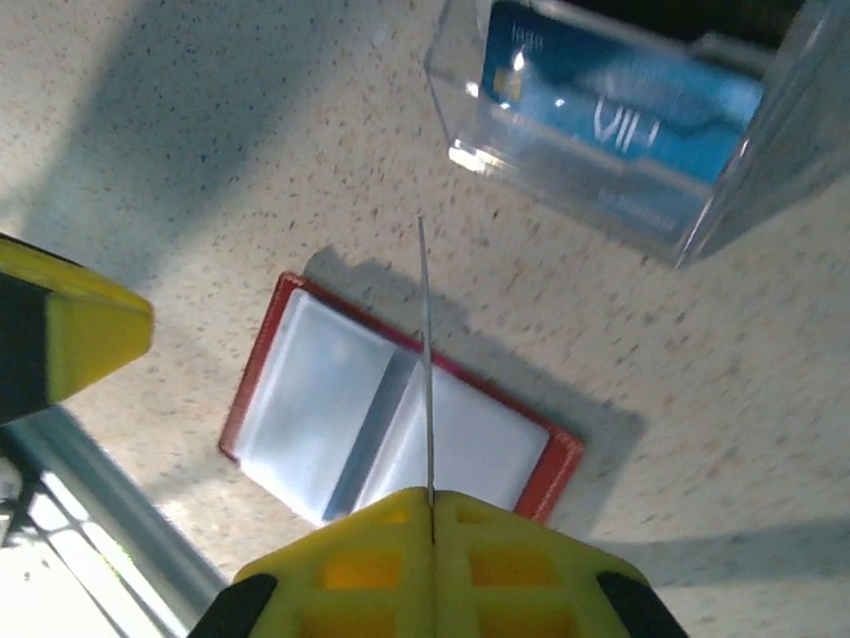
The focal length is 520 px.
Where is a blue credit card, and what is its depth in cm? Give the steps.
Location: (630, 100)
Edges: (485, 54), (743, 136)
Size in pixels = sqrt((743 - 485)^2 + (136 - 54)^2) = 271 px
True size: about 8.6 cm
Depth = focal length * true size / size in pixels = 520 * 8.6 / 271 = 16.5 cm
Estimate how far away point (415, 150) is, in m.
0.226
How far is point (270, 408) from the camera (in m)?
0.252
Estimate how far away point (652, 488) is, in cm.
18.8
